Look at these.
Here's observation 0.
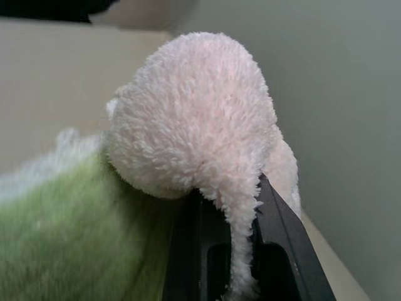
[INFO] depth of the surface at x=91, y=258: 3.1 inches.
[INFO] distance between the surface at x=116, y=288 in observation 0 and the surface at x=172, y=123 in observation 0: 2.3 inches.
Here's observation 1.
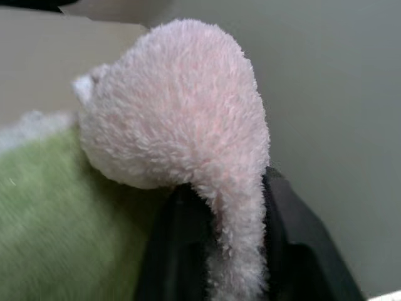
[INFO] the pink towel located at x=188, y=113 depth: 2.7 inches.
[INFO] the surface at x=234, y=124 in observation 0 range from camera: 2.8 inches.
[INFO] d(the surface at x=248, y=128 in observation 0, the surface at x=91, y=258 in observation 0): 2.6 inches.
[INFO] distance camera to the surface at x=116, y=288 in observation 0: 3.2 inches.
